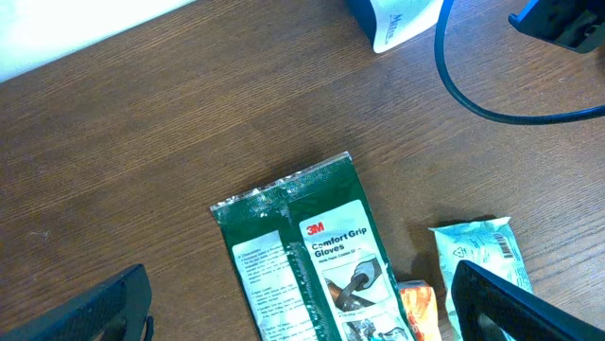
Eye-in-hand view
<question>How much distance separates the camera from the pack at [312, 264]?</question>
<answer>The pack at [312, 264] sits about 27.1 centimeters away.</answer>
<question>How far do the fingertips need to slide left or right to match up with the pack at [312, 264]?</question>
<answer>Just about 0.8 centimeters right.</answer>
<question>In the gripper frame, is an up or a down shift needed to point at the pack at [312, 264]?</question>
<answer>You'd move down.</answer>
